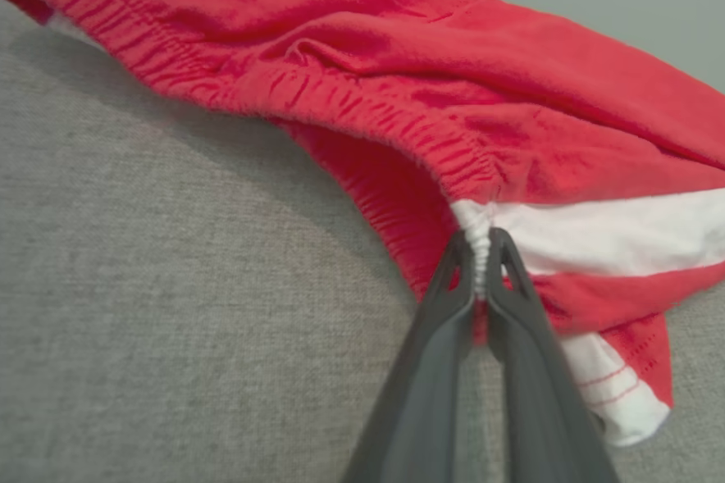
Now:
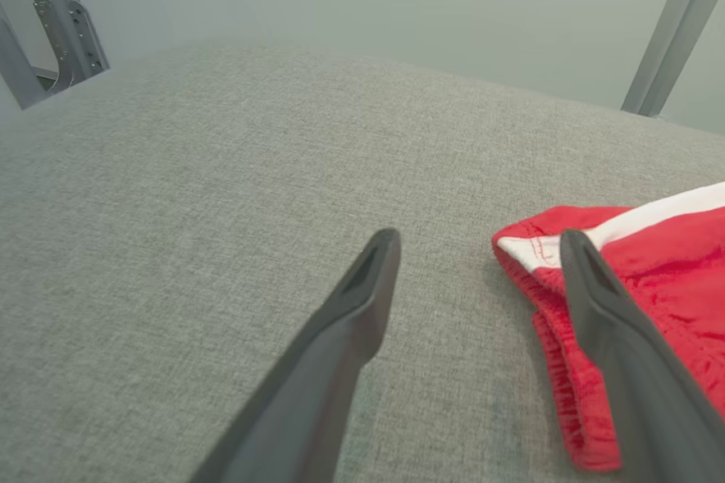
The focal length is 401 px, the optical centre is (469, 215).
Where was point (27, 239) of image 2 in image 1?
out of view
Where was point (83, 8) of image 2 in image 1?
out of view
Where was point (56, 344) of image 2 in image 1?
out of view
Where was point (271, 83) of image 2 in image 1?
out of view
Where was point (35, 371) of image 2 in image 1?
out of view
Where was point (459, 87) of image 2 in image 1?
out of view
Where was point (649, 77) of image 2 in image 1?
out of view
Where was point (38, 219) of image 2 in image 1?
out of view
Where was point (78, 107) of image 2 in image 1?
out of view
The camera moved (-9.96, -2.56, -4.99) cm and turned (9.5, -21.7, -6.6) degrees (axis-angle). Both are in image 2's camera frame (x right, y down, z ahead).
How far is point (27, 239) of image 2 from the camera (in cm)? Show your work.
Match in image 1: out of view, so can't triangulate
Estimated depth: about 16.2 cm
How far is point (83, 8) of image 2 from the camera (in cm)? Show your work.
Match in image 1: out of view, so can't triangulate
Estimated depth: about 68.0 cm
